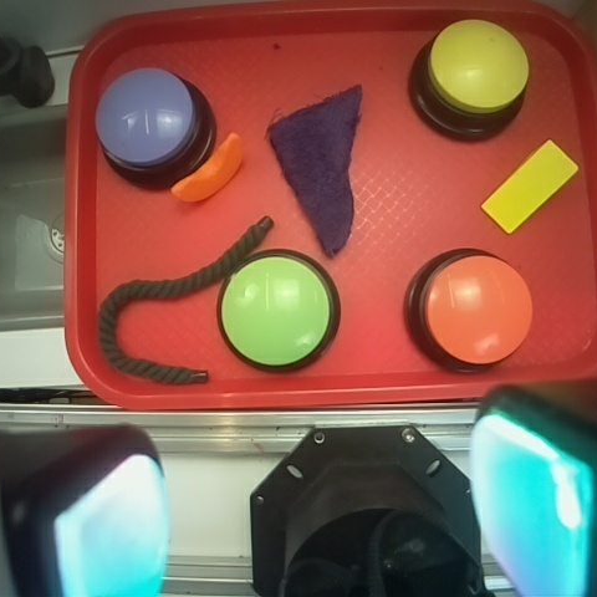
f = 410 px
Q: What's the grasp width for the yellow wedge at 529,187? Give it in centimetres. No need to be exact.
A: 3 centimetres
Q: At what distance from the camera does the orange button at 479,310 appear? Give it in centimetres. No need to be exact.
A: 26 centimetres
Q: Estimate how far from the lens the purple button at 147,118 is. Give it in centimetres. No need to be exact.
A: 27 centimetres
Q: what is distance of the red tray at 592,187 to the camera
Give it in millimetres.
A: 304 millimetres
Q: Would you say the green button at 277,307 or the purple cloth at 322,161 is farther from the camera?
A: the purple cloth
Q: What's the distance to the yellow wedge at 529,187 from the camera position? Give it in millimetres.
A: 298 millimetres
